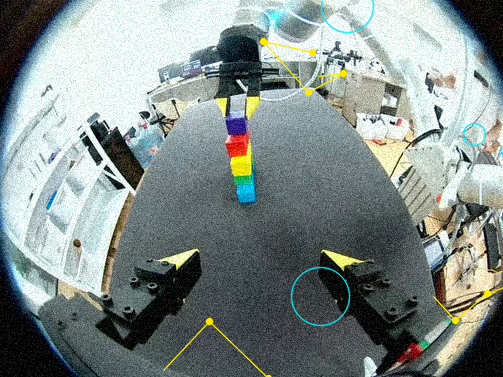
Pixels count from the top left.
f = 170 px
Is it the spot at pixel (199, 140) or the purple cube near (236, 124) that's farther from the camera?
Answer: The spot at pixel (199, 140)
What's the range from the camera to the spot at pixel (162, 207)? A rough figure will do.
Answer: Roughly 340 millimetres
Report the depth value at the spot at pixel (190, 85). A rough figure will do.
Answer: Roughly 2576 millimetres
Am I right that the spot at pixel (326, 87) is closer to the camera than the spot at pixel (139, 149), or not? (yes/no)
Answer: No
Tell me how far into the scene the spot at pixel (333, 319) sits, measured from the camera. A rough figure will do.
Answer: Roughly 170 millimetres
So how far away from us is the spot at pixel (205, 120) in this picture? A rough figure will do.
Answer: Roughly 599 millimetres
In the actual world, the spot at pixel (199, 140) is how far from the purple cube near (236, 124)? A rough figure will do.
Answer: Roughly 305 millimetres
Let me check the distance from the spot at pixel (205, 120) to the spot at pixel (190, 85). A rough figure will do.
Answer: Roughly 2916 millimetres
